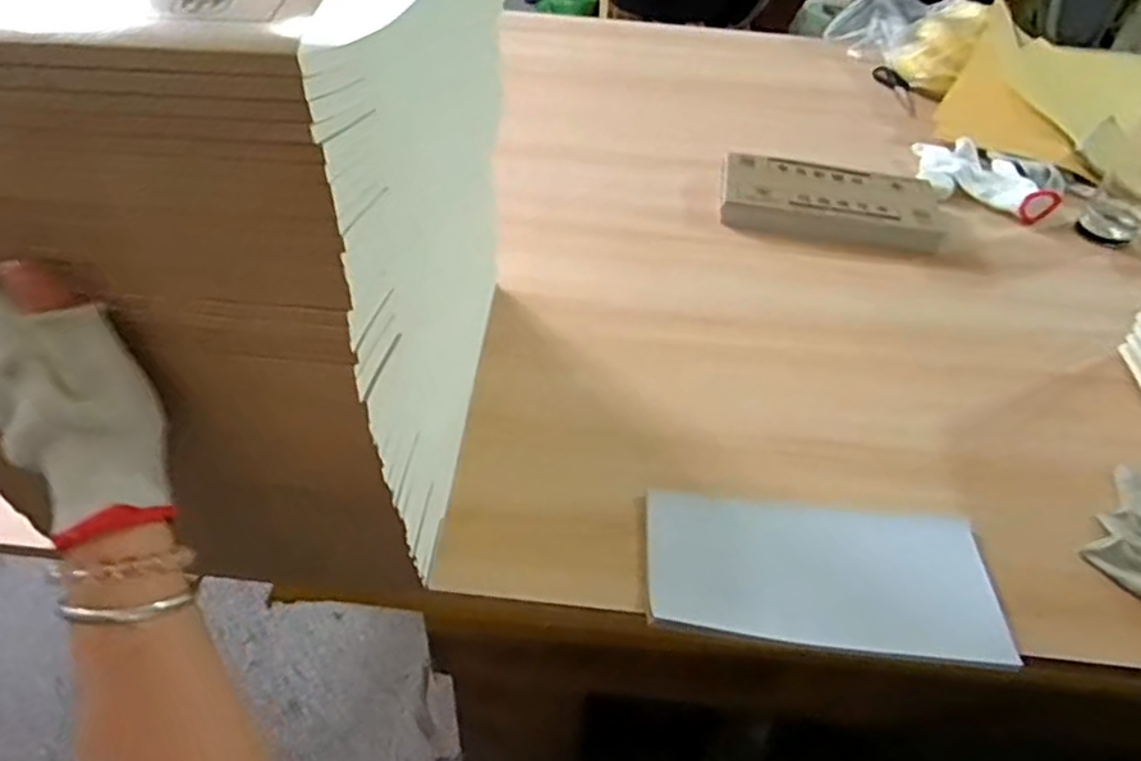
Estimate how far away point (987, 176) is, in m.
1.000
